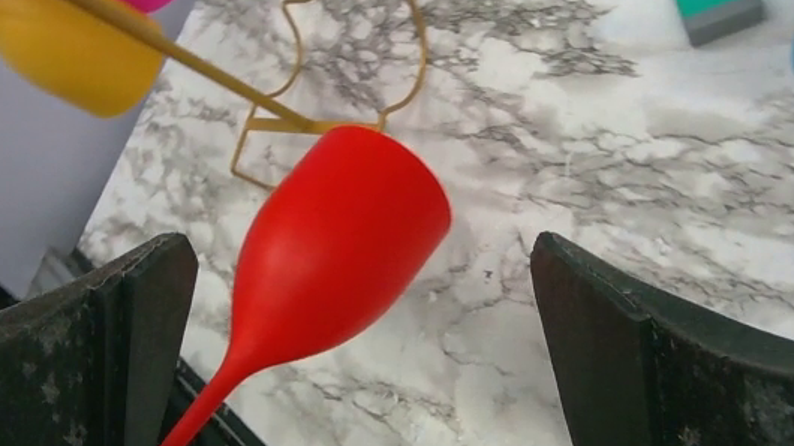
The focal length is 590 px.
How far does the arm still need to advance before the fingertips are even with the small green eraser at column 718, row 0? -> approx. 23.0 cm
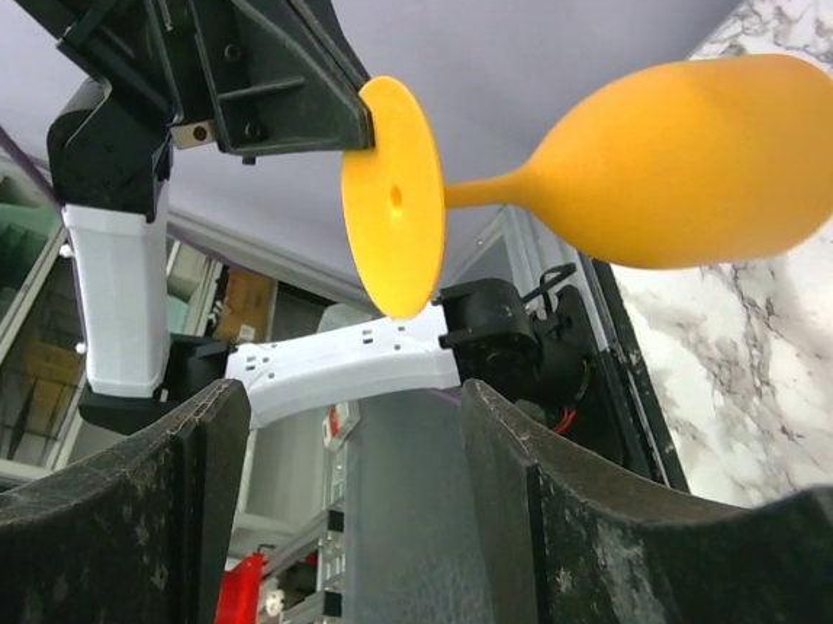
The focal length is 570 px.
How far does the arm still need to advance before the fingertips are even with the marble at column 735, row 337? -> approx. 17.0 cm
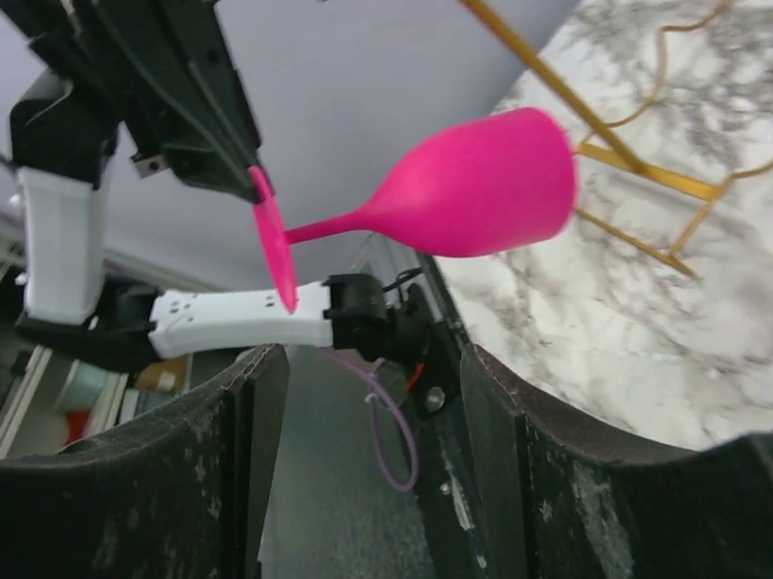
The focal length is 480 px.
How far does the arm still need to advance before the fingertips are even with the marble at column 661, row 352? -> approx. 12.4 cm
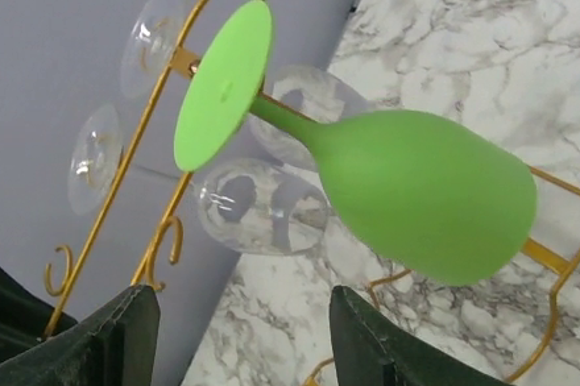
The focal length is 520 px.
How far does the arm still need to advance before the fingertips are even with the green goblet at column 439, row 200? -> approx. 7.6 cm
